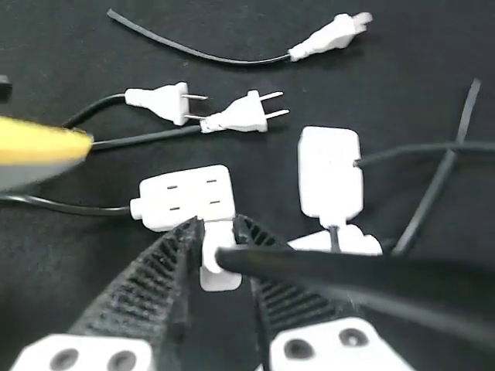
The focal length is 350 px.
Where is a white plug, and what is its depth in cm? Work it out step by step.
Position in the image: (339, 32)
Edges: (324, 27), (339, 48)
Span in the image = √((339 − 324)² + (48 − 27)²) = 26 px
Actual span ≈ 1.7 cm
Depth = focal length × actual span ÷ span in the image = 350 × 1.7 ÷ 26 = 22.9 cm
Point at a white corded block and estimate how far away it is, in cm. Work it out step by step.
Position in the image: (330, 181)
Edges: (329, 127), (332, 225)
Span in the image = √((332 − 329)² + (225 − 127)²) = 98 px
Actual span ≈ 5.5 cm
Depth = focal length × actual span ÷ span in the image = 350 × 5.5 ÷ 98 = 19.6 cm
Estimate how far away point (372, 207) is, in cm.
20.8
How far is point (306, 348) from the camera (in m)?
0.08
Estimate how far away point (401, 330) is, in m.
0.19
